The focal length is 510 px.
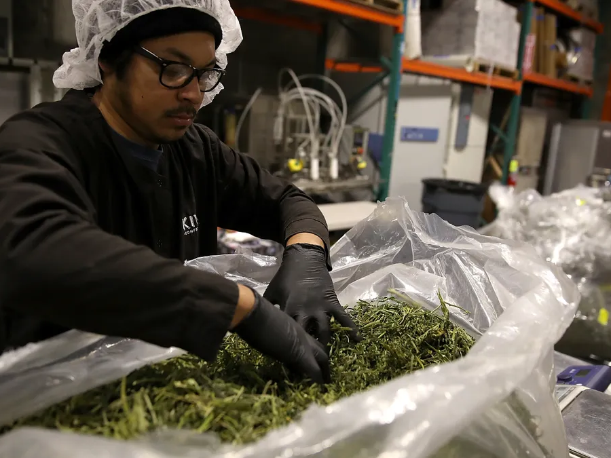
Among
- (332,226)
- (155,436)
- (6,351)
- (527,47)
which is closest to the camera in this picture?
(155,436)

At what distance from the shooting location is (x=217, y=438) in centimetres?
55

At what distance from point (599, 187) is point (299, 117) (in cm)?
241

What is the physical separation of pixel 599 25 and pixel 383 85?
316cm

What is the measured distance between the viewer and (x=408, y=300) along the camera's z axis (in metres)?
1.03

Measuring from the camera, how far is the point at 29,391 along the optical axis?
605mm

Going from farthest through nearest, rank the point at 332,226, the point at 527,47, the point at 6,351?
the point at 527,47 > the point at 332,226 > the point at 6,351

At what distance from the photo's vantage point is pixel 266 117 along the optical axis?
2825 millimetres

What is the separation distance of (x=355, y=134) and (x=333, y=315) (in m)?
2.36

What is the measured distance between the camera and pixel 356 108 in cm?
344

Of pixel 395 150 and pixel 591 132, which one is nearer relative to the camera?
pixel 395 150

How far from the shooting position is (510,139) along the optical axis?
13.6 ft

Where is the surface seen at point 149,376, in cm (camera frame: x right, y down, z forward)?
(-20, 19, 67)

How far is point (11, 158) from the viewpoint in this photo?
70cm

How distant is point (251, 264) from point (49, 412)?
601 mm

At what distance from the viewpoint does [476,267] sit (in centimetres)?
107

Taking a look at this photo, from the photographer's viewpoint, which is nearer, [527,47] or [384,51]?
[384,51]

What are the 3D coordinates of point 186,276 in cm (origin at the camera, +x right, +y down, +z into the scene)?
(-15, 6, 64)

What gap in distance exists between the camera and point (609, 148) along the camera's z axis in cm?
450

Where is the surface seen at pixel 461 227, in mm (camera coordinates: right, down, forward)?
(345, -3, 1135)

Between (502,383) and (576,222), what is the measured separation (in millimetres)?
2294

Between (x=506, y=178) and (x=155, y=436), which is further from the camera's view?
(x=506, y=178)

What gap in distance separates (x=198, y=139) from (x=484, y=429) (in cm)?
82
